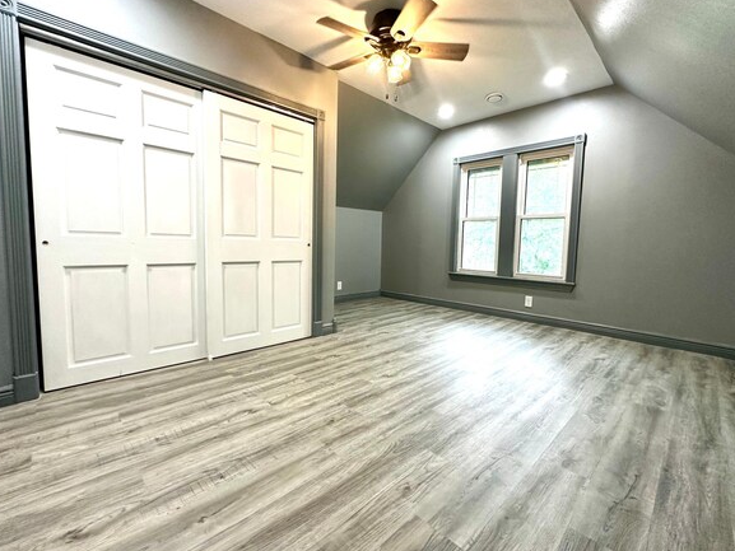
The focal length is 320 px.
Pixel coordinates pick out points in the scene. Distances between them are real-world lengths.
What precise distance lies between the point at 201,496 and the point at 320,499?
0.42m

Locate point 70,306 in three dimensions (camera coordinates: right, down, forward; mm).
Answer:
(-1780, 180, 1954)

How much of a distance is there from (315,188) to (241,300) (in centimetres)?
120

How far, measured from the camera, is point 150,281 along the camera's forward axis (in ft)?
7.33

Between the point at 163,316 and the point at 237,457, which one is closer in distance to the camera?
the point at 237,457

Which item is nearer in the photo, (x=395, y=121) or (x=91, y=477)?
(x=91, y=477)

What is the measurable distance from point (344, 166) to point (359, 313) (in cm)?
200

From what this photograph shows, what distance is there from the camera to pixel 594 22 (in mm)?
2055

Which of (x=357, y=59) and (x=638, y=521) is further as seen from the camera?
(x=357, y=59)

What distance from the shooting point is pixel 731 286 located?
269 cm

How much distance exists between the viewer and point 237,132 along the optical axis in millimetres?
2479

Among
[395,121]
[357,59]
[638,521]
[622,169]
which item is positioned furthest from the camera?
[395,121]

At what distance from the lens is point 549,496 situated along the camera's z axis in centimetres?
121

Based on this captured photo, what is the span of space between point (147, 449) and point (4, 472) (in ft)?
1.54

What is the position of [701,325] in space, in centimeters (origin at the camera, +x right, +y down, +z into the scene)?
(296, 44, 283)

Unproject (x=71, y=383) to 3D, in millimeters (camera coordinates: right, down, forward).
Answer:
(-1792, 653, 1987)

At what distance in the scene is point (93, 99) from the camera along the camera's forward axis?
1.92 metres

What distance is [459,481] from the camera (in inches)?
50.3

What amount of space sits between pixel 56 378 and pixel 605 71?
191 inches

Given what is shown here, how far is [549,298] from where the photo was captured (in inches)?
147

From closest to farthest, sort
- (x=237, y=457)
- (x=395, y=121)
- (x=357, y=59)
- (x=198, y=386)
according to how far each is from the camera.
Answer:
(x=237, y=457), (x=198, y=386), (x=357, y=59), (x=395, y=121)

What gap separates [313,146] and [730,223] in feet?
11.9

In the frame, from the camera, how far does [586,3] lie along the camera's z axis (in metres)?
1.88
